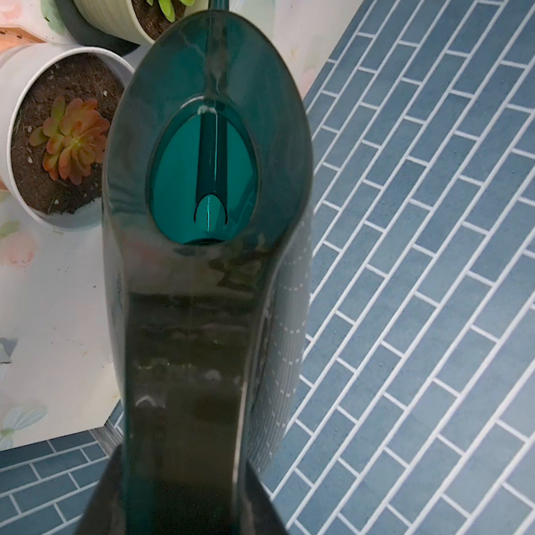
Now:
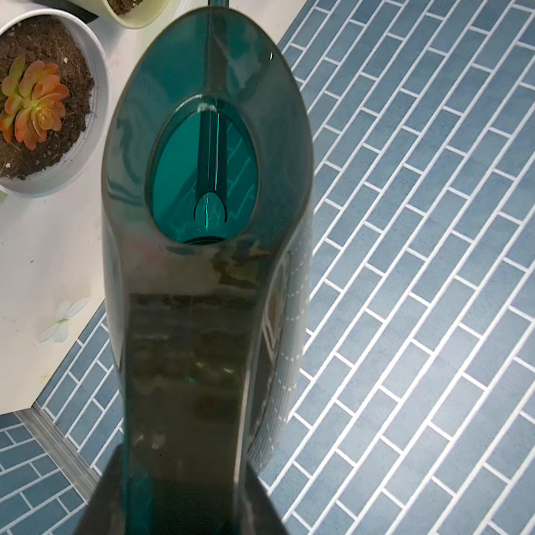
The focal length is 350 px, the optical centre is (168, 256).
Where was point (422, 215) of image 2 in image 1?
out of view
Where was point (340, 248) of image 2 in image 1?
[433, 254]
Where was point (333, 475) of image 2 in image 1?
[441, 524]
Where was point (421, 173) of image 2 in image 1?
out of view
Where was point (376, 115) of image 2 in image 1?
[470, 96]
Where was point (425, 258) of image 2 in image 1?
out of view
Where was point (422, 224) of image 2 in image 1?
out of view
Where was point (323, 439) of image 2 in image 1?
[425, 480]
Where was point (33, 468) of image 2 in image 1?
hidden
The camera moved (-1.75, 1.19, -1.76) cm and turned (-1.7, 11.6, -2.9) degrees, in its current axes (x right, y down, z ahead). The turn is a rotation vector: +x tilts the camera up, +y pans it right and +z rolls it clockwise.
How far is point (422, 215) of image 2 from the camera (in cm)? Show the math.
Same point in image 1: out of view, so can't triangulate
Estimated depth ≈ 63.0 cm
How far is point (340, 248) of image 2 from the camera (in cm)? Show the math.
Same point in image 1: (433, 254)
Lens distortion: small
Without the rotation = (433, 254) rotated by (1.7, -11.6, 2.9) degrees = (335, 255)
Parallax in y = 255 - 248 = 7 px, too small to triangulate
Estimated depth ≈ 65.9 cm
